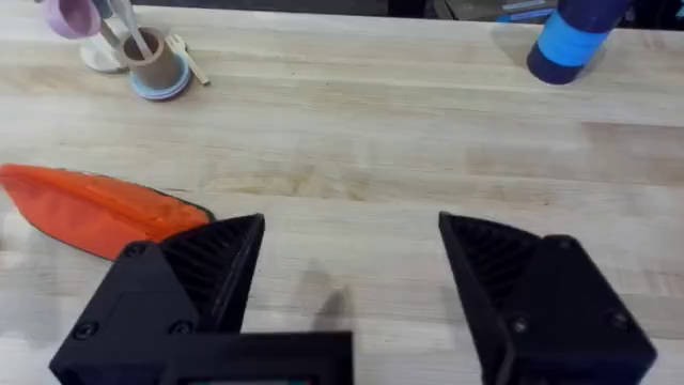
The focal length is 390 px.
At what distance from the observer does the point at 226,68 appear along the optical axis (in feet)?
1.87

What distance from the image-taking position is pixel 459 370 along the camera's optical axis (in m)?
0.40

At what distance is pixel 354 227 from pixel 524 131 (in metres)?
0.27

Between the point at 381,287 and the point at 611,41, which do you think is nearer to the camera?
the point at 381,287

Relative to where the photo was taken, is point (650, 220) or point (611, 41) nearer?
point (650, 220)

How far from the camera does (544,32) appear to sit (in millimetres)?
523

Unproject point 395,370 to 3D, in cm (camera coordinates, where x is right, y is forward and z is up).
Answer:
(5.0, 40.2, -18.9)

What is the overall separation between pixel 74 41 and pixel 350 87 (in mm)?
428

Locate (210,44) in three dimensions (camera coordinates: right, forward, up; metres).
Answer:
(-0.207, 0.589, 0.216)

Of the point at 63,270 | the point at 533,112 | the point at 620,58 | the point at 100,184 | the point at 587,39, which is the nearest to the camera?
the point at 100,184

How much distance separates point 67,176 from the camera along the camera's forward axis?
39.2 cm

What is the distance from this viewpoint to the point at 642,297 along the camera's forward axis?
431 millimetres

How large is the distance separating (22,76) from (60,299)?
34.8 centimetres

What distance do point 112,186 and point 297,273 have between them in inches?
8.40

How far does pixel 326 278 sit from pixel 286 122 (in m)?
0.22

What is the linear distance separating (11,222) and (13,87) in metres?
0.22

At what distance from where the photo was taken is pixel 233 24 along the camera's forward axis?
23.88 inches

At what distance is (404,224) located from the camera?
469 mm

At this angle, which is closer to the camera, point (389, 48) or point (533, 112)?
point (533, 112)

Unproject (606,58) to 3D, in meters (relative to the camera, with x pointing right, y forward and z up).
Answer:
(0.384, 0.577, 0.191)

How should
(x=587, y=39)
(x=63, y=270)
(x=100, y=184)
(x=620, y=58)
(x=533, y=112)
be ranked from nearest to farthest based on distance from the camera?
(x=100, y=184) < (x=63, y=270) < (x=587, y=39) < (x=533, y=112) < (x=620, y=58)

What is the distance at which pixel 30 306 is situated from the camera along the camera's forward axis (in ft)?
1.41

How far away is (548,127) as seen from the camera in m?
0.53
